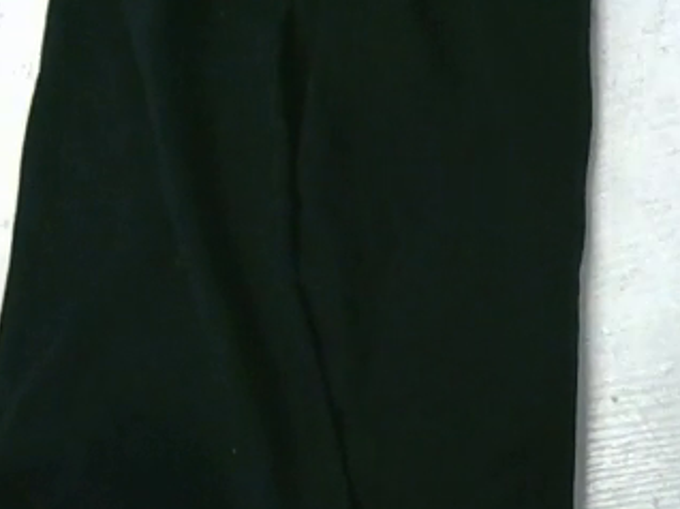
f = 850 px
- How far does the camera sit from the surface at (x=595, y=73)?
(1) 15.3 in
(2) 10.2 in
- 2
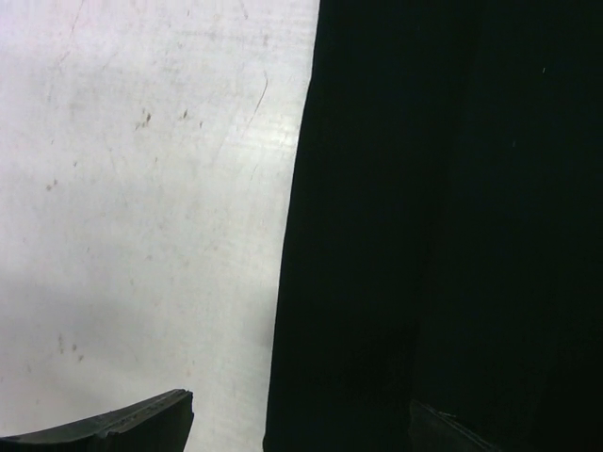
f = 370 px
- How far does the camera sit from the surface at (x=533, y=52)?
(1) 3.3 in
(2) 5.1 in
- 2
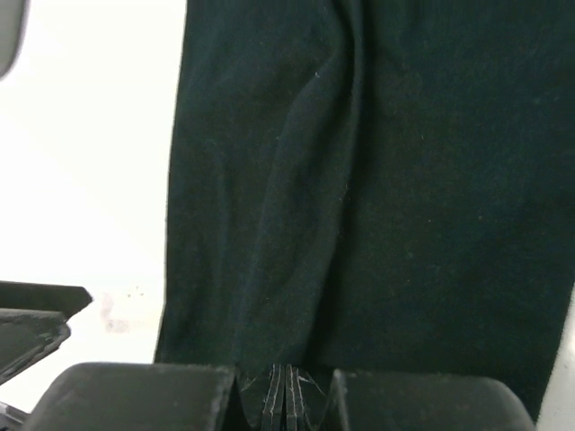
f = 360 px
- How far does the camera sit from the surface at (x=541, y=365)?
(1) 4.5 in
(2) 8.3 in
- 1
